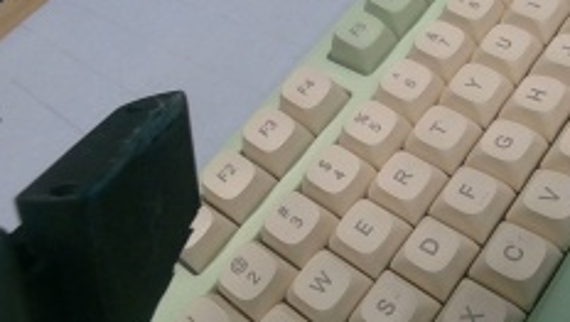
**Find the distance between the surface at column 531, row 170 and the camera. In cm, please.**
14.1cm

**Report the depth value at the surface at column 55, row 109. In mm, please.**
297mm

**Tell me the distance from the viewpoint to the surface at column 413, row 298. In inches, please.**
5.1in

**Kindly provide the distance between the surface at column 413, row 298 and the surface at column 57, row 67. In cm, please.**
26.4cm

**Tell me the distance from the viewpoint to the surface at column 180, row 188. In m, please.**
0.103m

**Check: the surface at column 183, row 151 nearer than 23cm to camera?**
Yes

